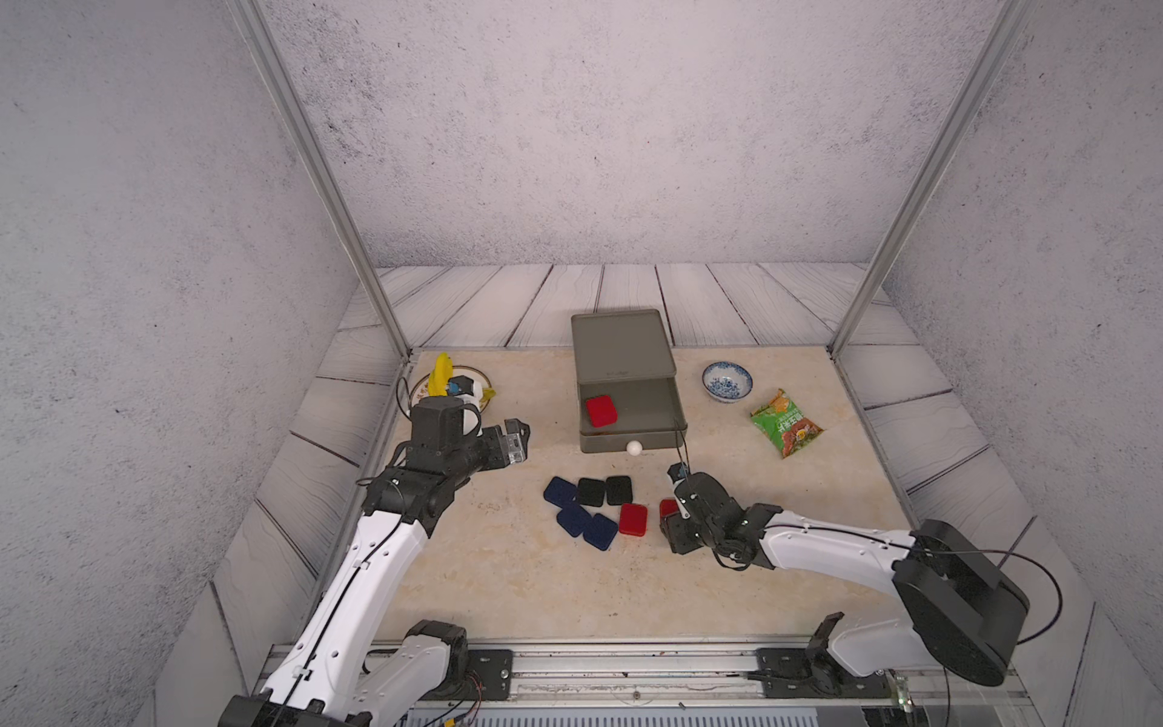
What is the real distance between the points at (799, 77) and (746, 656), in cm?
100.1
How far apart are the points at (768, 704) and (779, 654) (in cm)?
7.5
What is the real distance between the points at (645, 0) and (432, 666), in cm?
102.4
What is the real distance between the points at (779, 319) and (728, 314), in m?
0.144
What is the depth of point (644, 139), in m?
0.876
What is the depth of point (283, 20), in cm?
73.0
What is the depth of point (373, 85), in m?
0.803
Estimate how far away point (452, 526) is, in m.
0.920
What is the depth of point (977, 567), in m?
0.454
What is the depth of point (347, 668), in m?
0.408
